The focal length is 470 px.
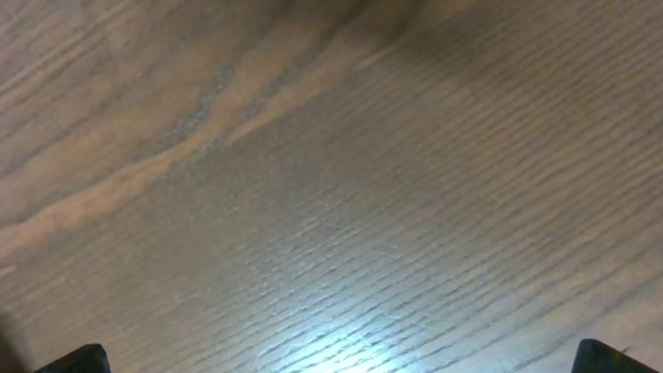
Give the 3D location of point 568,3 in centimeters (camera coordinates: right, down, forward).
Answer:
(10.6, -8.2, 21.1)

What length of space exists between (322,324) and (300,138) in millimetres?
94

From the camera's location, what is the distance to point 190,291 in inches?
9.58

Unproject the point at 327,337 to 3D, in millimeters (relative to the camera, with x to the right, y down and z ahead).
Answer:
(-2, 77, 235)

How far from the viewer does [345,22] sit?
225 millimetres

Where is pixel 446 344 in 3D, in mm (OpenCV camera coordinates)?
(57, 79, 227)

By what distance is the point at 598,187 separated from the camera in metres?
0.213

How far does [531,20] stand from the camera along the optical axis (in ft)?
0.700

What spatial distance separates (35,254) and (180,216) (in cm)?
8.8

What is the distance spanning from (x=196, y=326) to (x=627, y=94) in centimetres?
23.7

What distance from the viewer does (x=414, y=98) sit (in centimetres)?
22.2

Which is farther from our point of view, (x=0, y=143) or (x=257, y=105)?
(x=0, y=143)

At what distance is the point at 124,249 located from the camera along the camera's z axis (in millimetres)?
247

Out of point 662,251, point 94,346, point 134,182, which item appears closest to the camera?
point 94,346

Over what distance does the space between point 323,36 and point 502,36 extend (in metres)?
0.083

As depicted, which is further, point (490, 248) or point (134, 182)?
point (134, 182)

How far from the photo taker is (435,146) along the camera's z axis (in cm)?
22.2

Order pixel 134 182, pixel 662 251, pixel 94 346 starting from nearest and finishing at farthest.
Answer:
pixel 94 346 → pixel 662 251 → pixel 134 182

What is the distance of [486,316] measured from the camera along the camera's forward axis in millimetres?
223

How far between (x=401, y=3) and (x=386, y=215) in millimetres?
99

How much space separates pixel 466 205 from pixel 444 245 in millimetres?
22

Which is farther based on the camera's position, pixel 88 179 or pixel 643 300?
pixel 88 179

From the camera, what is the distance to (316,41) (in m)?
0.227
